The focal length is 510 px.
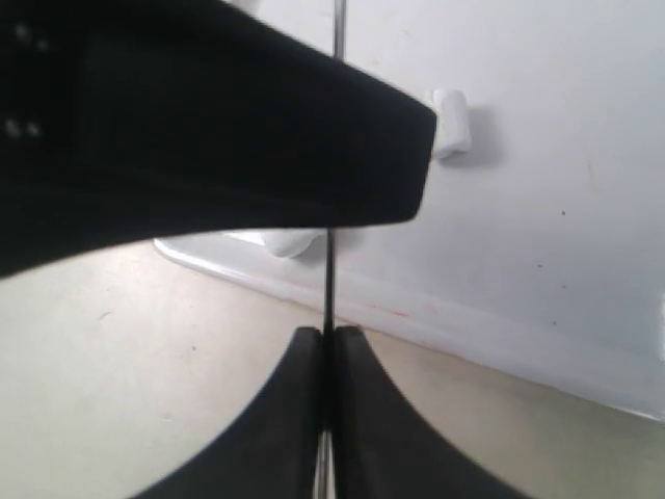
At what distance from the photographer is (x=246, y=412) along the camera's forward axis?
0.264 feet

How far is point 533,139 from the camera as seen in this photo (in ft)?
0.67

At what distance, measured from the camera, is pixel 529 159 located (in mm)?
203

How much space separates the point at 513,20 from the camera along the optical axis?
22.1cm

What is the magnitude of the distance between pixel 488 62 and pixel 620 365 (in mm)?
129

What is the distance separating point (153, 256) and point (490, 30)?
18.7cm

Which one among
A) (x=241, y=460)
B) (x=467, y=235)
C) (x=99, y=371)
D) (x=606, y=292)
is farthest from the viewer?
(x=99, y=371)

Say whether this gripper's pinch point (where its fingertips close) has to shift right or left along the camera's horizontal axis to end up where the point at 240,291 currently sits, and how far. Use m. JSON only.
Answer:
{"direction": "left", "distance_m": 0.040}

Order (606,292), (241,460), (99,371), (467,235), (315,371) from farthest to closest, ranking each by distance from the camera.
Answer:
(99,371)
(467,235)
(606,292)
(315,371)
(241,460)

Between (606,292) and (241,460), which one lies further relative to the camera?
(606,292)

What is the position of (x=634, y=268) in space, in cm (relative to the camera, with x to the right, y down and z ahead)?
(10.6, 1.4, 18.1)

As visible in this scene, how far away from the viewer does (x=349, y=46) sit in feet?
0.80

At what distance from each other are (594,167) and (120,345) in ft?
0.72

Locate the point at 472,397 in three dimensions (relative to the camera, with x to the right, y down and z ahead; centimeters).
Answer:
(5.2, 6.2, 18.8)

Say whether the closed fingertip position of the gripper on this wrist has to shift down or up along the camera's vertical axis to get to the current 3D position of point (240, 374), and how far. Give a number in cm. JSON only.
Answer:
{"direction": "down", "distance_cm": 3.1}

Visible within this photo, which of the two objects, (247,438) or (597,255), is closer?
(247,438)

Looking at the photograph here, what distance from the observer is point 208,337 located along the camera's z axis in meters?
0.23

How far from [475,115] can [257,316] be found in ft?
0.42

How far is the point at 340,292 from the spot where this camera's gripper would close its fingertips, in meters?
0.09

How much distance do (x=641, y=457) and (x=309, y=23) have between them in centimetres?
22.7

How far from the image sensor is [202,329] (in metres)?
0.23

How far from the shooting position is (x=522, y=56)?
0.21m

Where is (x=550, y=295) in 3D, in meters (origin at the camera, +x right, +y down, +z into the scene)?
(0.080, 0.025, 0.187)

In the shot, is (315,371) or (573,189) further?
(573,189)

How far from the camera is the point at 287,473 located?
6.4 centimetres

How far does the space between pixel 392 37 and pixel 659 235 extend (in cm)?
13.8

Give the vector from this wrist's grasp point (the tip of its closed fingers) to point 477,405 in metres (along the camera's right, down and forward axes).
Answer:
(0.054, 0.033, 0.067)
